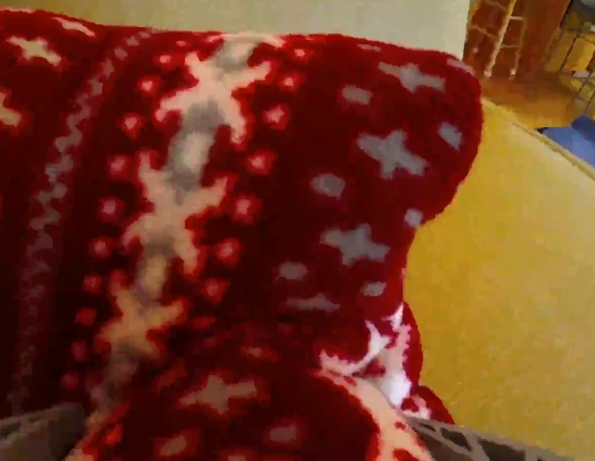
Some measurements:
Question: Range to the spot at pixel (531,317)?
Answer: 12.1 inches.

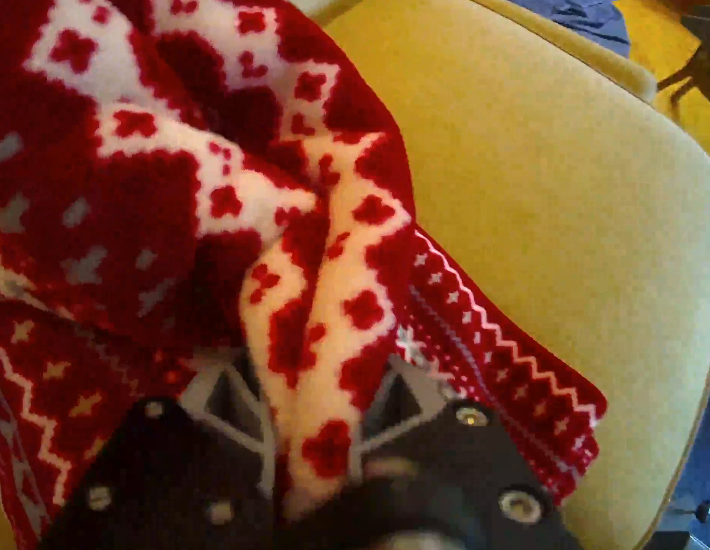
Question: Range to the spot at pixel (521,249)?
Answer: 13.2 inches.

